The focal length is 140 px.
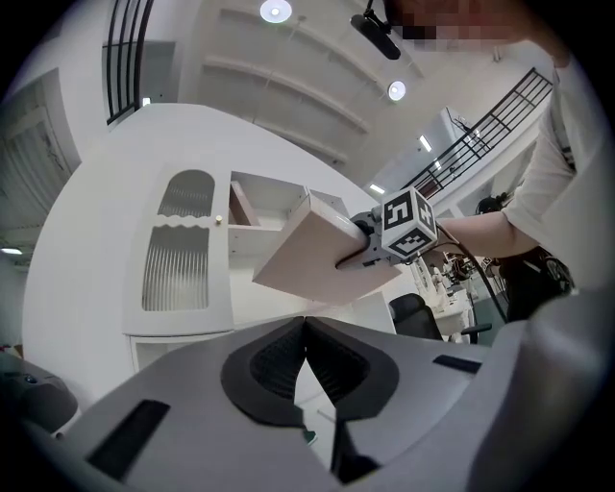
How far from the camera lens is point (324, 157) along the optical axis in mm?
4253

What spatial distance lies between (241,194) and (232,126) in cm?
121.8

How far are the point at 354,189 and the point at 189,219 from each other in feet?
5.58

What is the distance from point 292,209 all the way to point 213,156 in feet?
2.24

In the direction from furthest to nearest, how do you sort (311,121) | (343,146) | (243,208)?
(343,146) → (311,121) → (243,208)

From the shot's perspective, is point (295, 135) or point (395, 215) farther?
point (295, 135)

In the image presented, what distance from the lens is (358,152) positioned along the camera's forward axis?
4.39m

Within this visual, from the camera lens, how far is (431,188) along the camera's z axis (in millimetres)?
3299

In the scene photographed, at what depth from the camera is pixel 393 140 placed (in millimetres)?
3595

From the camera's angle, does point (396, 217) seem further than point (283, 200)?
No

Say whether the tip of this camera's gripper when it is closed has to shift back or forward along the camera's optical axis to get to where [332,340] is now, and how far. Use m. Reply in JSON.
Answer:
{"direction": "back", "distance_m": 0.035}

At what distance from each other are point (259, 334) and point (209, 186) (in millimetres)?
568

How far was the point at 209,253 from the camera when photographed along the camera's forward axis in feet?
1.16

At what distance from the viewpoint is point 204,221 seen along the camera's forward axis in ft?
1.25

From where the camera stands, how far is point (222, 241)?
0.39 m

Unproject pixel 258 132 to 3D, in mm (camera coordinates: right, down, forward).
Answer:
(-516, -1201, 1250)

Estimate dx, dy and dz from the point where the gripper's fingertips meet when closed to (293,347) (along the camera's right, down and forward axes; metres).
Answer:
(-0.017, 0.017, -0.022)

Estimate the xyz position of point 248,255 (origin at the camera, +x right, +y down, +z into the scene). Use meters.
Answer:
(-0.267, 0.040, 0.631)

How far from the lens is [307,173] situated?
50.50 inches

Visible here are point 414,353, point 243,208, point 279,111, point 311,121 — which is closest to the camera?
point 414,353

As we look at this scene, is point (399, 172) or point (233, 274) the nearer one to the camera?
point (233, 274)

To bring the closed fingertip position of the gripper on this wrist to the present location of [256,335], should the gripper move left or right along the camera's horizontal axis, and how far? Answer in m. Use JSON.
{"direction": "left", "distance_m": 0.038}

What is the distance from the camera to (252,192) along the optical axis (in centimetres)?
67.4

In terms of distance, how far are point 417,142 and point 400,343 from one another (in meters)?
6.11

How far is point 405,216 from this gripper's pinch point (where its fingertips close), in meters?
0.17

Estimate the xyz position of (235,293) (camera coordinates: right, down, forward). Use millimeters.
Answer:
(-293, 195, 547)

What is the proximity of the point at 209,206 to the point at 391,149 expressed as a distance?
5401 mm
